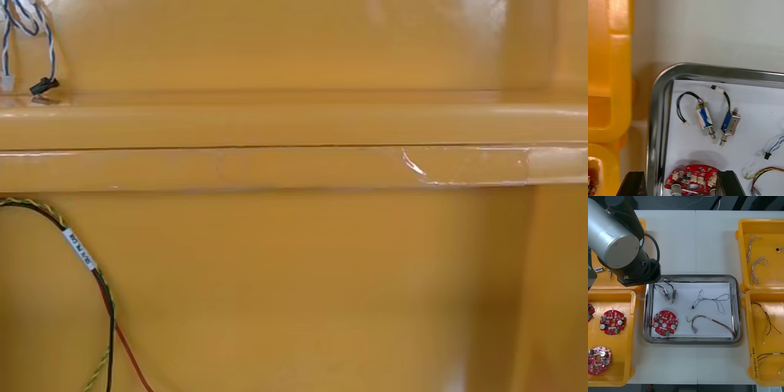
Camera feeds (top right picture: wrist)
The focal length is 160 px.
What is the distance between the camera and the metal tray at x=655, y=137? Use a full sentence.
In camera coordinates, the metal tray at x=655, y=137 has a depth of 189mm.
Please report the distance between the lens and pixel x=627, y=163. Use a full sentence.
The distance between the camera and pixel x=627, y=163 comes out to 229mm.
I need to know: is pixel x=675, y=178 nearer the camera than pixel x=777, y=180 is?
Yes
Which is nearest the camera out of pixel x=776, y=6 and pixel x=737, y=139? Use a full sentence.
Comparing how far pixel x=776, y=6 and pixel x=737, y=139 are from the camera, the nearer is pixel x=776, y=6.
